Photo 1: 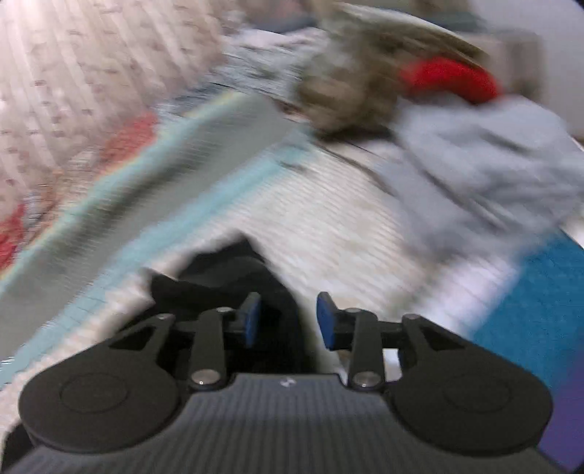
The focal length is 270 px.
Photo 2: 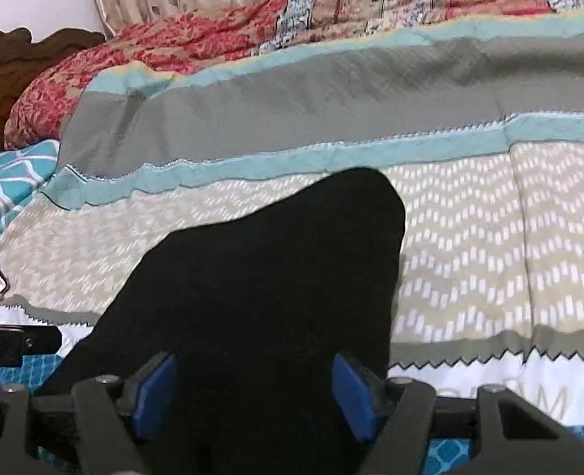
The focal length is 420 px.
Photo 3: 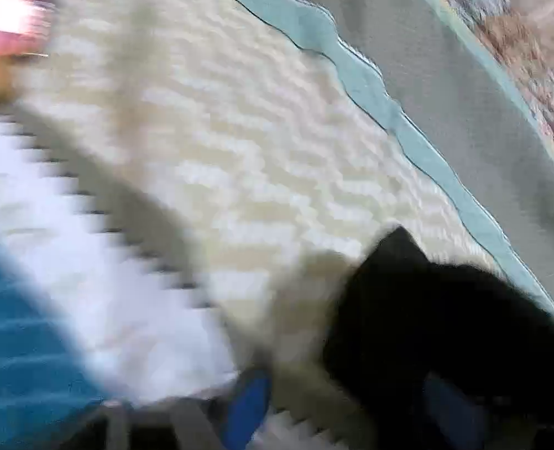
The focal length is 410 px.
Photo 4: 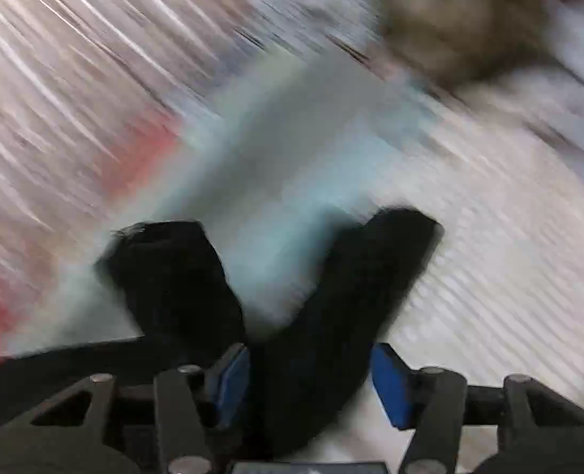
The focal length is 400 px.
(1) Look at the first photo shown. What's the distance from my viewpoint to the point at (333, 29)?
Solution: The point at (333, 29) sits about 10.7 in away.
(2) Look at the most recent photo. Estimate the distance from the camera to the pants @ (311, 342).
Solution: Roughly 9.6 in.
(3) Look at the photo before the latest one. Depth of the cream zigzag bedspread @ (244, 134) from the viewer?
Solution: I'd say 8.1 in.
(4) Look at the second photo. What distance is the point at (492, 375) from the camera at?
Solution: I'd estimate 7.7 in.
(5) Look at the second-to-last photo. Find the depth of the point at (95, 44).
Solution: It's 7.0 in away.
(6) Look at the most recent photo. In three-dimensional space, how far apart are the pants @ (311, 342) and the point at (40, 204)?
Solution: 46.7 in
